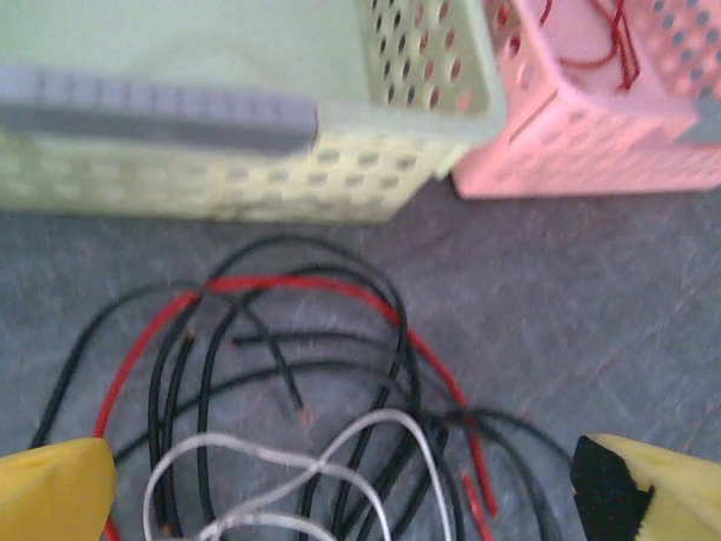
Counting only the direction the gripper points, the pink basket at <582, 136> is ahead of the jaw tips by 13.0 cm.
Measured left/right from the fingertips, the pink basket at <582, 136> sits 9.8 cm to the right.
In tool coordinates, the vertical delta from the gripper's pointing axis to the pink basket at <582, 136> is 4.5 cm up.
